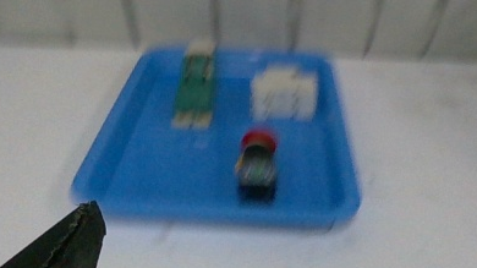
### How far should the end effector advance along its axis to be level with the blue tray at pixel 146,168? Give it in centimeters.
33 centimeters

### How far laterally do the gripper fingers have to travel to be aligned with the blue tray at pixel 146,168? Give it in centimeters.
Left by 11 centimeters

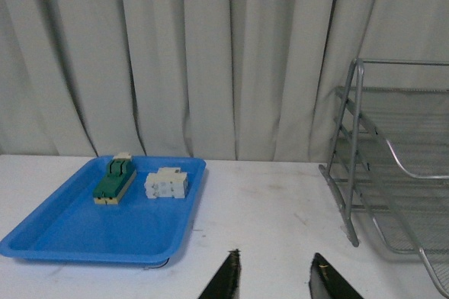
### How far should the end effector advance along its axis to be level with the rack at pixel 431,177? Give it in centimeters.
25 centimeters

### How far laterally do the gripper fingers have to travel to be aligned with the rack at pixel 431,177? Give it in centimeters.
Right by 22 centimeters

